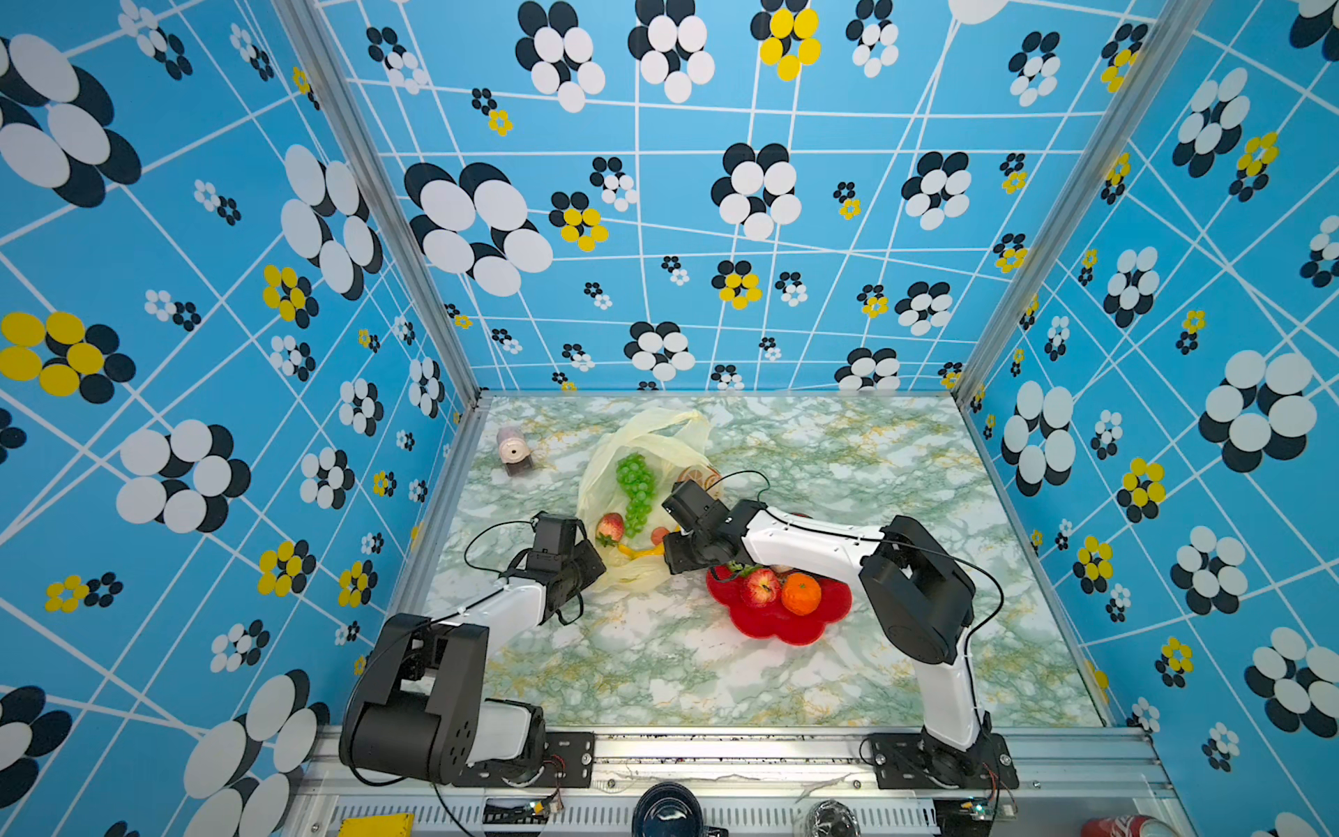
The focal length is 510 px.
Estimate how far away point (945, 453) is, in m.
1.116
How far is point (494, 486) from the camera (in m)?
1.062
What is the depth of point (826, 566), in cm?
58.5
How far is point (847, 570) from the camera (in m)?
0.553
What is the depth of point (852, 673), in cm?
83.2
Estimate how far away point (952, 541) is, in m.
0.979
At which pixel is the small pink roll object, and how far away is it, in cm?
(512, 445), 102.2 cm
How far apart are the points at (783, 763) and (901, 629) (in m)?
0.381
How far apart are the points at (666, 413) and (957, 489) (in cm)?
62.2
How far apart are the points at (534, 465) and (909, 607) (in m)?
0.807
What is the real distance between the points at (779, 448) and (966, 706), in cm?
61.6
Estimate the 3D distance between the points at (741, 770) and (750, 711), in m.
0.078
